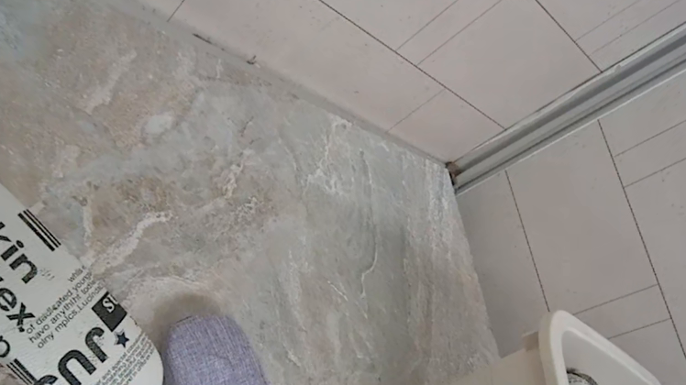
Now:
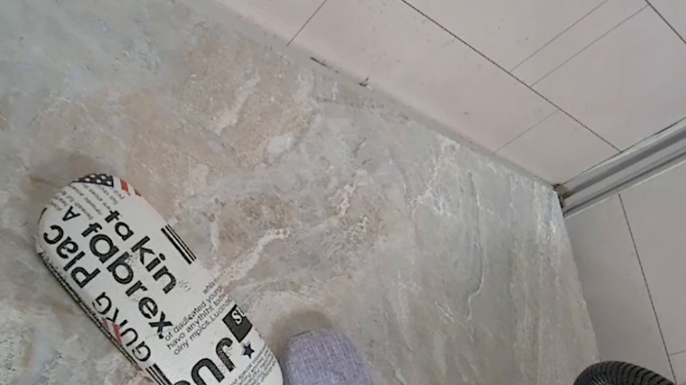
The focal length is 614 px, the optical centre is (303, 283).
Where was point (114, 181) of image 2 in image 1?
out of view
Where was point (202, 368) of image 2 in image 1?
[70, 361]
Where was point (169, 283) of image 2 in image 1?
[29, 272]
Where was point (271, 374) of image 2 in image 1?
[148, 363]
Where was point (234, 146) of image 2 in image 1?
[107, 125]
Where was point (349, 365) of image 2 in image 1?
[236, 348]
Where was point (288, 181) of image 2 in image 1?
[169, 162]
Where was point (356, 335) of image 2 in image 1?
[246, 318]
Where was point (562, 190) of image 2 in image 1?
[453, 167]
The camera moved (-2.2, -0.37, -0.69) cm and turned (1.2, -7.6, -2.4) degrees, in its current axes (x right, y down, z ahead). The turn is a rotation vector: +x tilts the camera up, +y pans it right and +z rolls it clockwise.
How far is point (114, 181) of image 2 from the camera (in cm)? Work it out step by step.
In image 1: out of view, so can't triangulate
Estimated depth ≈ 32.3 cm
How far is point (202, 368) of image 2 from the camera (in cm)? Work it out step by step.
In image 1: (70, 361)
Lens distortion: small
Corrected for the turn = (70, 361) rotated by (-1.2, 7.6, 2.4) degrees = (156, 363)
Parallax in x = 156 − 202 = -46 px
Pixels from centre = 156 − 303 = -147 px
Depth = (focal length × move right − pixels from centre × move ahead) ÷ parallax = (614 × (-2.2) − (-147) × (-0.69)) ÷ (-46) = (-1350.8 − 101.43) ÷ (-46) = -1452.23 ÷ (-46) = 31.6 cm
